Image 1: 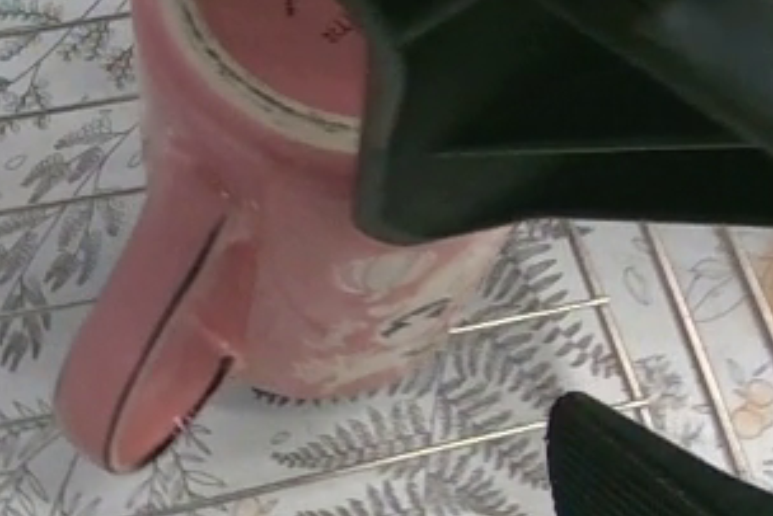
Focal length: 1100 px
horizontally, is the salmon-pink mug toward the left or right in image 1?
left
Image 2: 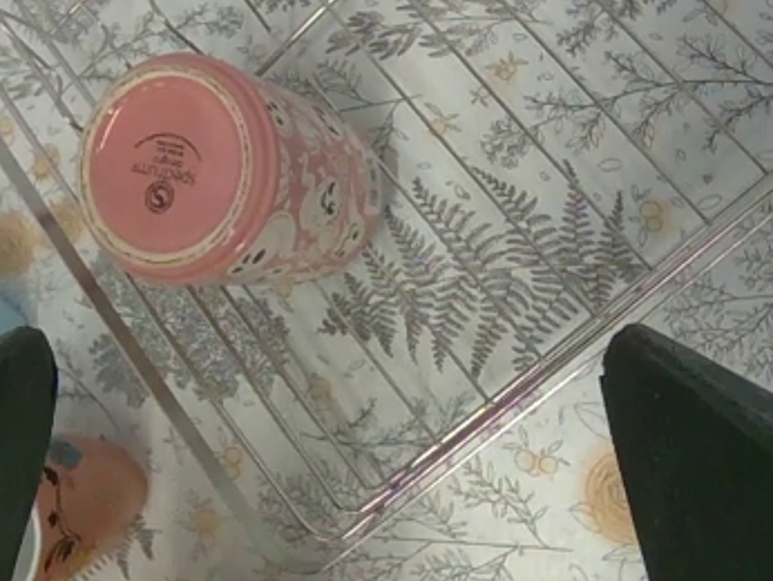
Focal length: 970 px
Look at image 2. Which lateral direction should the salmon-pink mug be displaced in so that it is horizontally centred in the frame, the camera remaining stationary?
right
